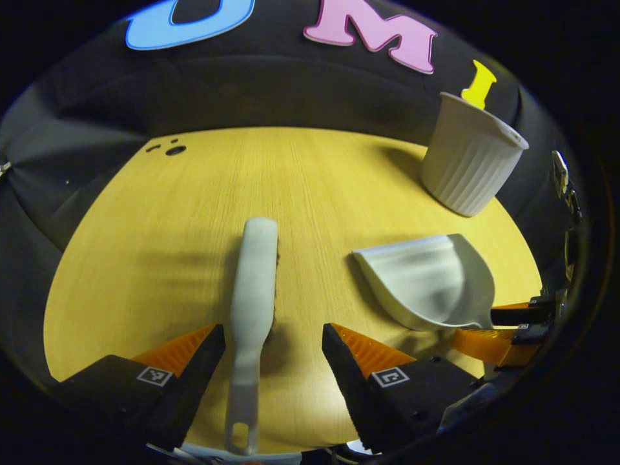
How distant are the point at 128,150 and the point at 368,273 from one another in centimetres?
78.3

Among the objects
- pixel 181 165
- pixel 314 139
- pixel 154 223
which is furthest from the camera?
pixel 314 139

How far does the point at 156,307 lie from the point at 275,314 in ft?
0.447

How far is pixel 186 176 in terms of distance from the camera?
33.6cm

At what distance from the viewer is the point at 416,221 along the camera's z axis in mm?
323

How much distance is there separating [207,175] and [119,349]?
357mm

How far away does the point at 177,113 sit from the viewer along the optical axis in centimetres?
42.0

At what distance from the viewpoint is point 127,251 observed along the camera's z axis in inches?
8.13

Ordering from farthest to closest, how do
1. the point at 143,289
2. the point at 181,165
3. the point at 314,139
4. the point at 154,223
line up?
1. the point at 314,139
2. the point at 181,165
3. the point at 154,223
4. the point at 143,289

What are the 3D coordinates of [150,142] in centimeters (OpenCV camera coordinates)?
(-49.7, -34.7, 46.3)

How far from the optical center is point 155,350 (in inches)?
2.78

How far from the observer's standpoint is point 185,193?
0.301 meters

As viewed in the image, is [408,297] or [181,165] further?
[181,165]

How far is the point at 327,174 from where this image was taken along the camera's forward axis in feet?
1.249

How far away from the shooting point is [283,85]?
1.356 feet

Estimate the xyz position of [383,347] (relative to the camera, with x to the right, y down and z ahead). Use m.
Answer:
(0.047, 0.075, 0.098)

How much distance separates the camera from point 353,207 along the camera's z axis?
1.060 ft

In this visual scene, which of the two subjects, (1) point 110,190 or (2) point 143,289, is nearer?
(2) point 143,289

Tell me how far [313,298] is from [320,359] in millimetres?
78

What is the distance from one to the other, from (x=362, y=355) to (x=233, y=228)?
232 millimetres

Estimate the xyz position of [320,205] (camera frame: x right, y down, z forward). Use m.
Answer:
(0.017, -0.047, 0.316)

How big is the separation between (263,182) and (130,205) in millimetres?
256

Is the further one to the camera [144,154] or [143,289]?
[144,154]
